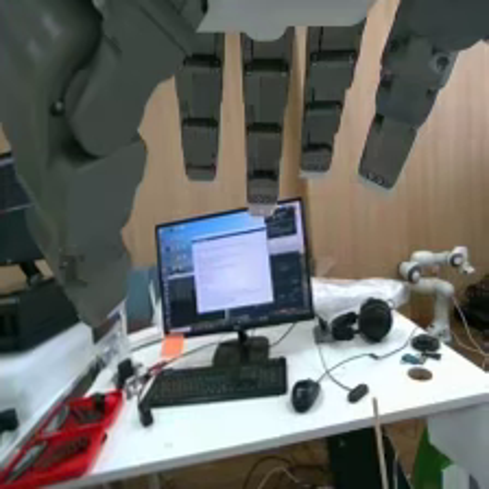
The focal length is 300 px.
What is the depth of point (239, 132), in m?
2.733
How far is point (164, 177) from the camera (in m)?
2.757
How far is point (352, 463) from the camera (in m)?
0.984
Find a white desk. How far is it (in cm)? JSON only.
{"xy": [201, 437], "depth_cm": 73.8}
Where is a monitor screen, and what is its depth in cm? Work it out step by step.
Position in the image: (232, 273)
Edge pixels: (163, 282), (307, 258)
Size in the image = sqrt((307 - 163)^2 + (282 - 258)^2) = 146 px
True size: about 52.6 cm
Depth = focal length * true size / size in the image = 300 * 52.6 / 146 = 108.1 cm
